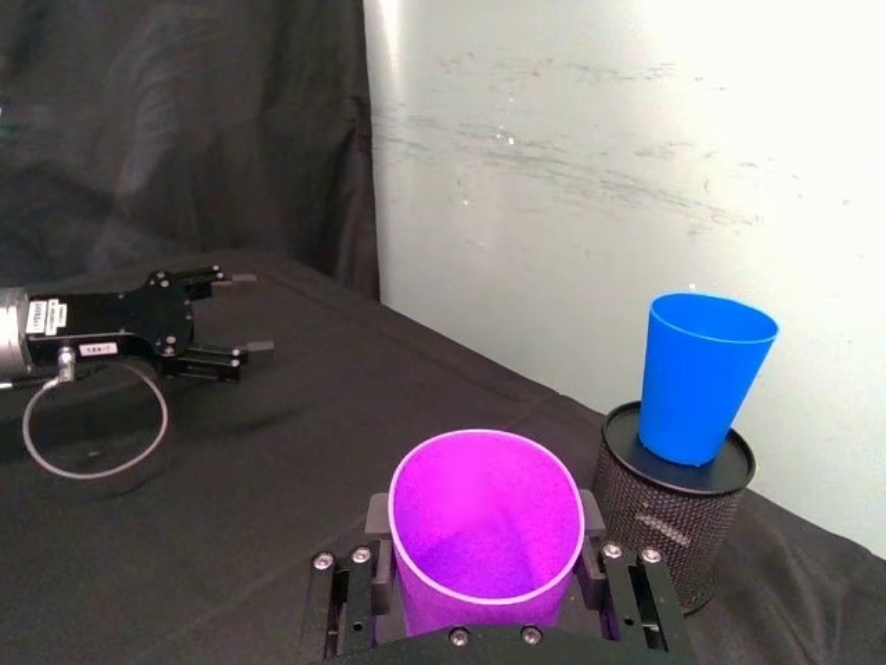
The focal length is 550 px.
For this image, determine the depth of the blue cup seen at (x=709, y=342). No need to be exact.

About 10 inches

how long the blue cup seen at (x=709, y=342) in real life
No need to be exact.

About 4 inches

